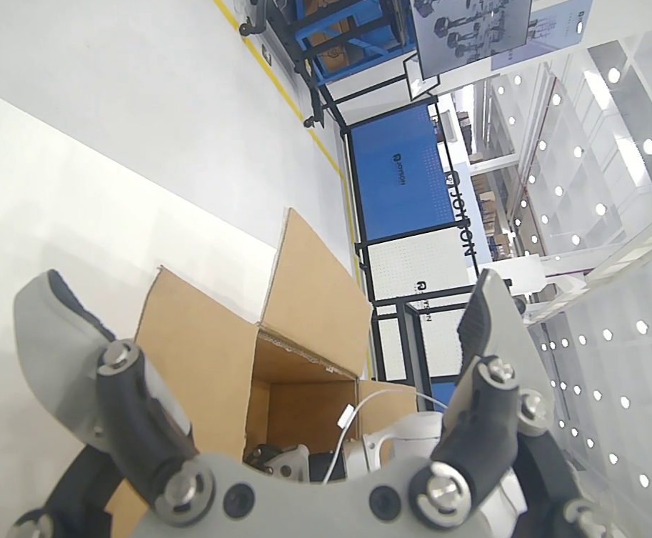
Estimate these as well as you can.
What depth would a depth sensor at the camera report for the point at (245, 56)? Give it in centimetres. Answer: Approximately 206 cm.
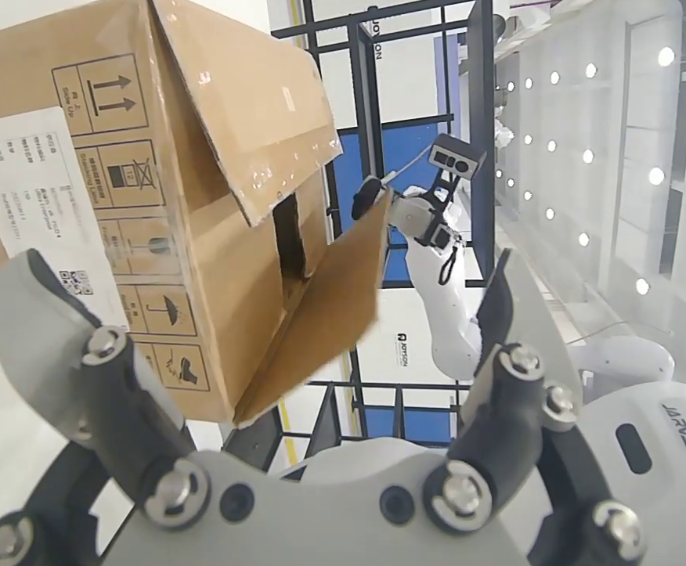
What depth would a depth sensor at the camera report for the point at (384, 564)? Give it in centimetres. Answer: Approximately 5 cm.
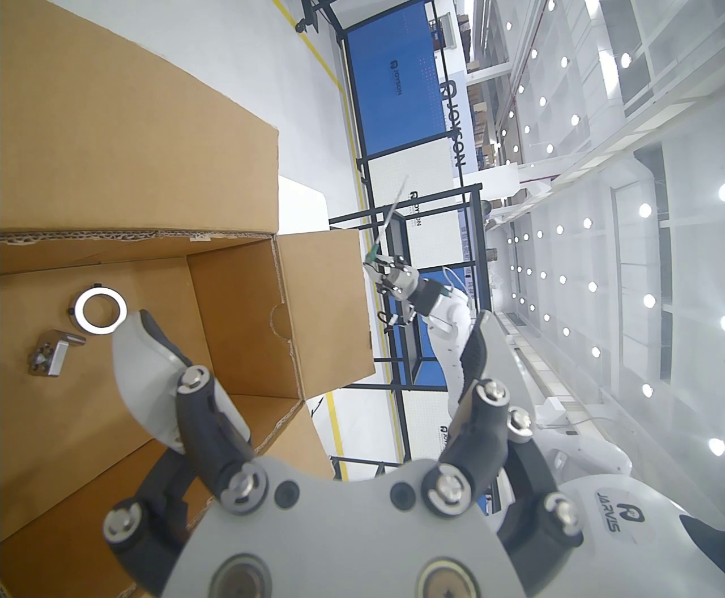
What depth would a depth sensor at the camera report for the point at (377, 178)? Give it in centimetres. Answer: Approximately 303 cm.
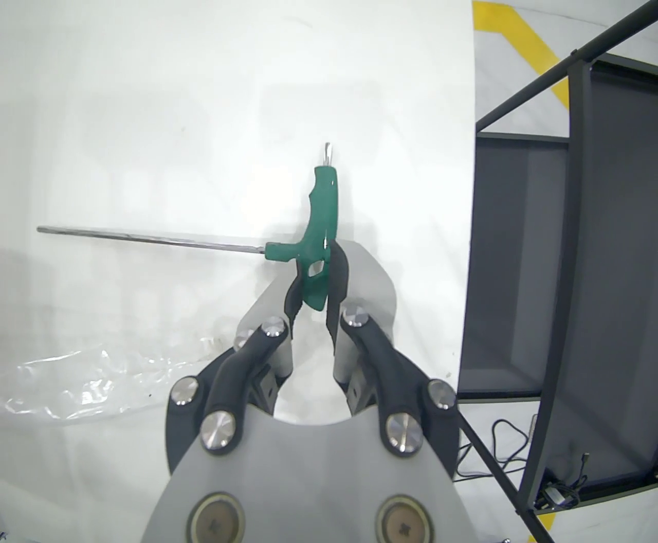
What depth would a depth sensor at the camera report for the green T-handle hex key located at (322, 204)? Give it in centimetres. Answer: Approximately 13 cm.
